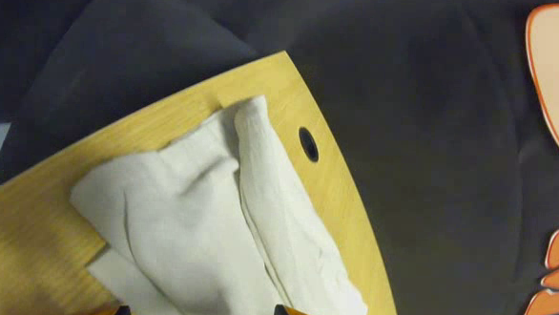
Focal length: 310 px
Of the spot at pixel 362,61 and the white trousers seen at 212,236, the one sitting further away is the spot at pixel 362,61.
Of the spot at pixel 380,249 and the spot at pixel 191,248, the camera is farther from the spot at pixel 380,249.
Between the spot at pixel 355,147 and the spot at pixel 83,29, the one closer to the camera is the spot at pixel 83,29.
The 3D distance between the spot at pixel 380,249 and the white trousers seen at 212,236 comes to 0.557 m.
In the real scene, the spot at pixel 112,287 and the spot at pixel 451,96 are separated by 0.553 m, point to point.
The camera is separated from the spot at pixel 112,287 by 0.133 m.
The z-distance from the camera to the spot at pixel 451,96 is 0.463 m.
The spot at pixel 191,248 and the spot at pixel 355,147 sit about 0.450 m from each other.
